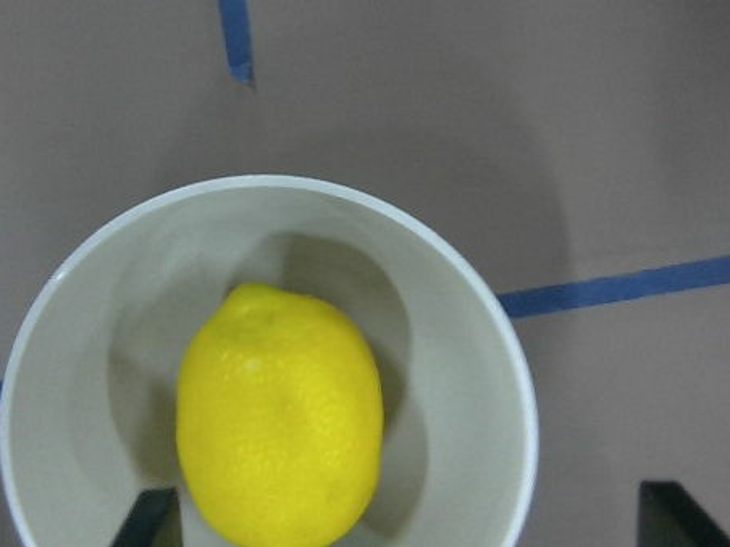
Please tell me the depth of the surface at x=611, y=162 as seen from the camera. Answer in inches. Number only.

10.5

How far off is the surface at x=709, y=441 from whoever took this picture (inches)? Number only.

11.2

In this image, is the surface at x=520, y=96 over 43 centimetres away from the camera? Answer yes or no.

No.

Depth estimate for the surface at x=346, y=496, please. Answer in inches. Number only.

9.3

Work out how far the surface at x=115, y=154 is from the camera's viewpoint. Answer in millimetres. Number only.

270

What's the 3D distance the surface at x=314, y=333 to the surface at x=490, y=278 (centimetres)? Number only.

7.4

